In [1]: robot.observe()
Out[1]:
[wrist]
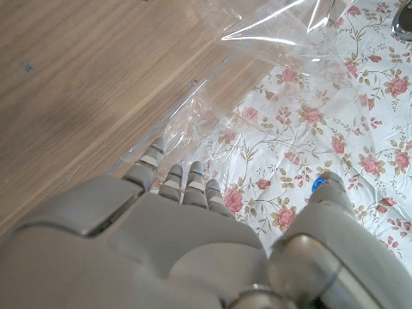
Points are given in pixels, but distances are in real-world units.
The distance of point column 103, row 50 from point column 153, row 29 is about 0.057 m.
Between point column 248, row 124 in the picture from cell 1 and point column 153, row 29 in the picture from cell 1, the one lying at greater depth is point column 248, row 124 in the picture from cell 1.
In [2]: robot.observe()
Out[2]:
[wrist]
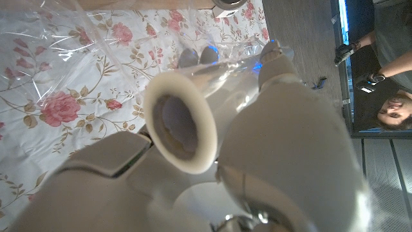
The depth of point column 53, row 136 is 0.371 m.
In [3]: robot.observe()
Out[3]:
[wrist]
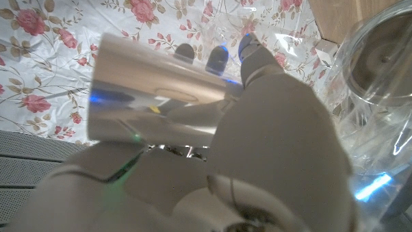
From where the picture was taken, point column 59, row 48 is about 0.402 m away.
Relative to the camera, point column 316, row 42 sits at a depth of 0.659 m.
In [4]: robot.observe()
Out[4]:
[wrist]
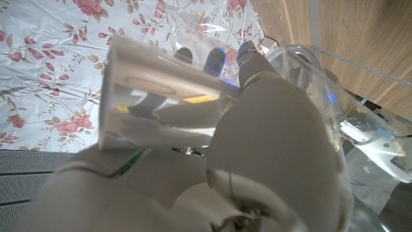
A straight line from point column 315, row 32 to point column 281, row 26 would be 0.138 m long.
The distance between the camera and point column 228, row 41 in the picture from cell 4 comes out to 0.629 m.
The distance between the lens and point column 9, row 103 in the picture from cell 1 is 0.163 m.
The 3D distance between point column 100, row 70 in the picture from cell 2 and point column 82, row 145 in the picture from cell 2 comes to 0.213 m.
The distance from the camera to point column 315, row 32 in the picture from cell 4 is 0.479 m.
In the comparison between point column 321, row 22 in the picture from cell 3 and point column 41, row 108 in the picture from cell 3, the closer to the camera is point column 41, row 108 in the picture from cell 3.
